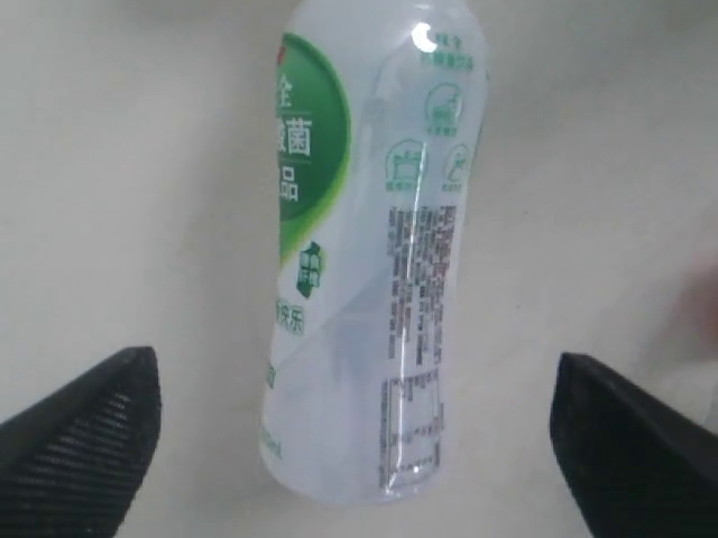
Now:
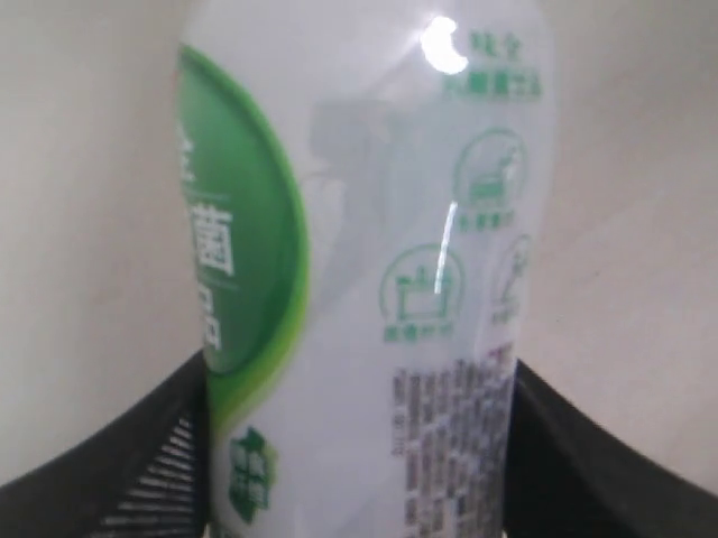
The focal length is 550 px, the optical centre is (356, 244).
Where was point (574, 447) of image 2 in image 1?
on the gripper
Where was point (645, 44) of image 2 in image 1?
[543, 50]
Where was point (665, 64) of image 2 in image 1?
[558, 63]
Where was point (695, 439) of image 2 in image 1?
[611, 331]
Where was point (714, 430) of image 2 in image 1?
[624, 323]
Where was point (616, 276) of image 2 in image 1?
[540, 213]
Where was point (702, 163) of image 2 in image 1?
[591, 129]
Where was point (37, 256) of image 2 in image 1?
[129, 228]
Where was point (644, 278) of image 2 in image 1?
[560, 213]
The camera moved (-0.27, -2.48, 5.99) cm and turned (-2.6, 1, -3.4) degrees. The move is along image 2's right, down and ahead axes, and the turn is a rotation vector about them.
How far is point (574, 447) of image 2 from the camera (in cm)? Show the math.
In image 1: it moves with the camera, so can't triangulate
Estimated depth: about 8.1 cm
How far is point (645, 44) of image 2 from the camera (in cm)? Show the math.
In image 1: (543, 50)
Lens distortion: small
Without the rotation = (543, 50) rotated by (2.6, -1, 3.4) degrees = (547, 34)
Disparity in x = 547 - 645 = -98 px
Pixels from centre = 547 - 356 = 191 px
Depth = (focal length * move right - pixels from centre * move ahead) / disparity = (550 * (-0.27) - 191 * 5.99) / (-98) = (-148.5 - 1144.09) / (-98) = -1292.59 / (-98) = 13.2 cm
